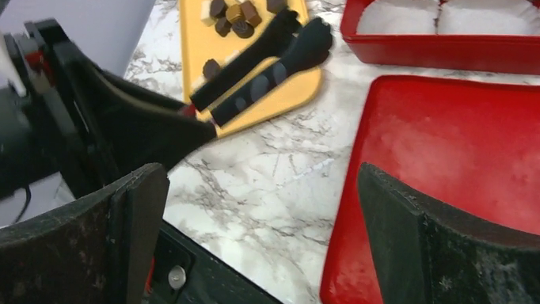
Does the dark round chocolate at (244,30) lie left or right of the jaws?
For the dark round chocolate at (244,30), it's left.

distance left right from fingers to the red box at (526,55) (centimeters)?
Maybe 21.2 centimetres to the right.

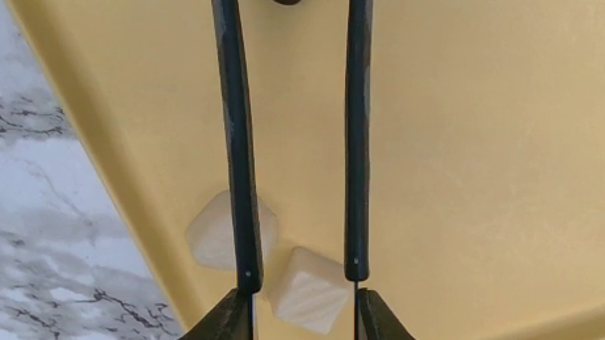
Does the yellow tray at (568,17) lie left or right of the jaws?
For the yellow tray at (568,17), it's right.

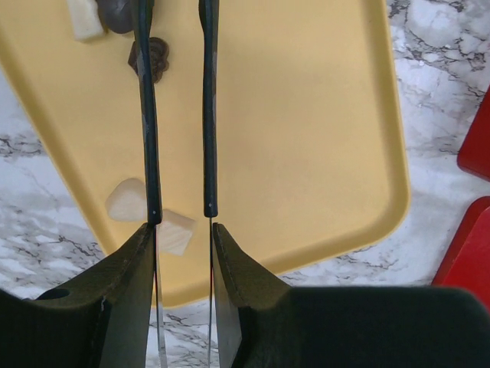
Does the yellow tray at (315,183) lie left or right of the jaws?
For the yellow tray at (315,183), it's right.

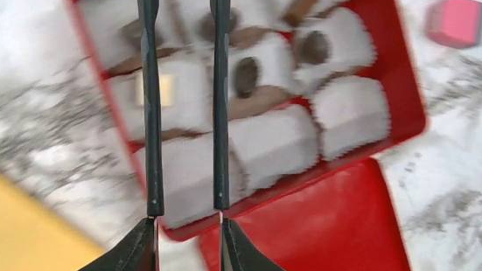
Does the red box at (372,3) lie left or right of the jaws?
For the red box at (372,3), it's right.

